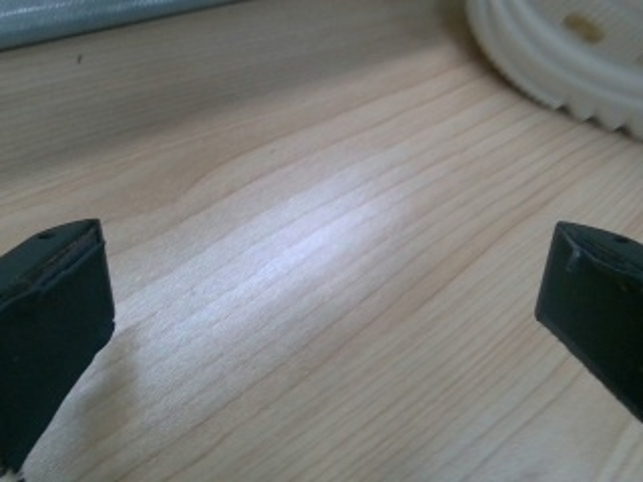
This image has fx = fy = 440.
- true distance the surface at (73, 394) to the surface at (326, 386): 6.5 cm
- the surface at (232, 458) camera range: 10.6 cm
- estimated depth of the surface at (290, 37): 18.9 cm
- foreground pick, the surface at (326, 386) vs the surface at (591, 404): The surface at (326, 386)
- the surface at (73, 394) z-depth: 10.3 cm
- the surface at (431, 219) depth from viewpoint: 16.1 cm
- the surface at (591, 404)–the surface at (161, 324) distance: 13.5 cm
